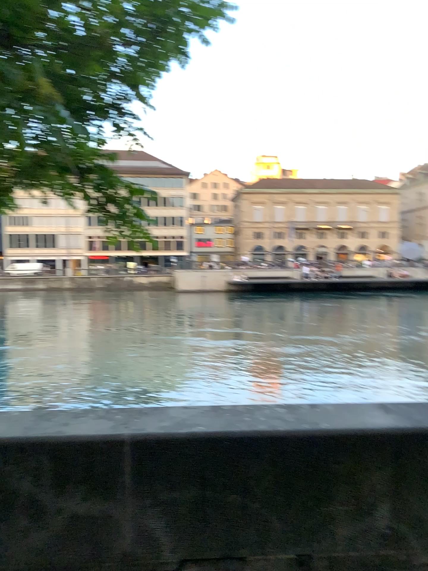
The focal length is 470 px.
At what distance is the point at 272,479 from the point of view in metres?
2.23

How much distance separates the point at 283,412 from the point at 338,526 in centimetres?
59

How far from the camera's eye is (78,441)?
2.18 metres

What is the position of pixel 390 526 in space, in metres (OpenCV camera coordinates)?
(0.85, 1.19, 2.28)

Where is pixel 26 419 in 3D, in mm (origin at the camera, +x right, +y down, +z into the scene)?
(-905, 680, 2289)

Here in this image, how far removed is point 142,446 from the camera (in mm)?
2199

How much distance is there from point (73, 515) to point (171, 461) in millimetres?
515

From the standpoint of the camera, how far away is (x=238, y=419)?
232cm

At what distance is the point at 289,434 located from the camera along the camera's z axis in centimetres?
224

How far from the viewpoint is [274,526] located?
7.35ft

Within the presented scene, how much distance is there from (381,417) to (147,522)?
4.00 ft

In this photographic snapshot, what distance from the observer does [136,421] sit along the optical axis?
231 centimetres

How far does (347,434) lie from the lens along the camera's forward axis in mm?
2258

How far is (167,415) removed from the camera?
2338 mm

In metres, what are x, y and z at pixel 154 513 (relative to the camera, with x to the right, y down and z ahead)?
(-0.28, 1.10, 2.21)
